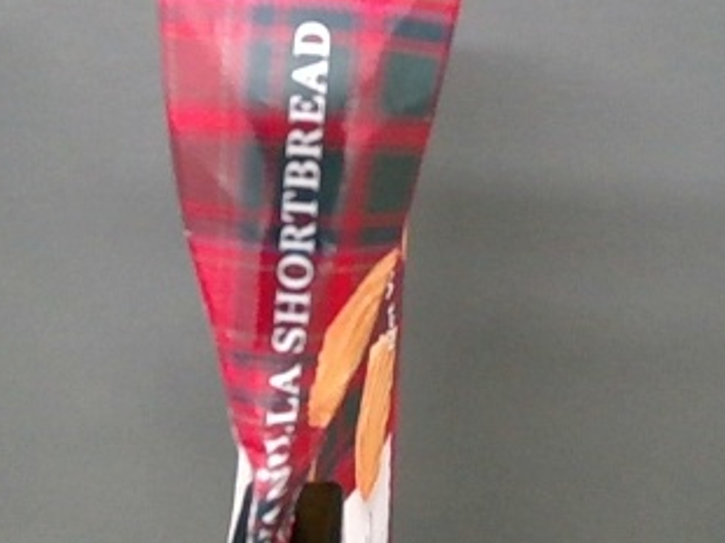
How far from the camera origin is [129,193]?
0.395m

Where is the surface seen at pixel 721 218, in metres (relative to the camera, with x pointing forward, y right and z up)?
(0.402, 0.159, 0.024)

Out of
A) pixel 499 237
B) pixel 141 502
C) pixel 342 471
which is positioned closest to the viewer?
pixel 342 471

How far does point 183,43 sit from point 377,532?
99 mm

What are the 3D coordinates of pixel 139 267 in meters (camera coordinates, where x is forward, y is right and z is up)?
(0.406, -0.100, 0.002)

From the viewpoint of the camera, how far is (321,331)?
0.118 meters

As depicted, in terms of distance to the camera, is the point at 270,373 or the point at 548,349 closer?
the point at 270,373

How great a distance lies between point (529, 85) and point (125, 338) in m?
0.213

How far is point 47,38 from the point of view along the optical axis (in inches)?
14.77

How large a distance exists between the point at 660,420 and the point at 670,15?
0.609 ft

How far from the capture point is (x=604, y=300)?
0.413 metres

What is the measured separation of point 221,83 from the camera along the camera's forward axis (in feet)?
0.362

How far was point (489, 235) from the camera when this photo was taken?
1.322ft

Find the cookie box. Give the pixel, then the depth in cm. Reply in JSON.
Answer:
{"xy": [312, 172], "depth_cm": 11.2}

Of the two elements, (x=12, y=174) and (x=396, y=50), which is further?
(x=12, y=174)

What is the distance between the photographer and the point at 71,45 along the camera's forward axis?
1.233 feet

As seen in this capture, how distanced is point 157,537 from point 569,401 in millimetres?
209

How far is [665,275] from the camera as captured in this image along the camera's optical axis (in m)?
0.409
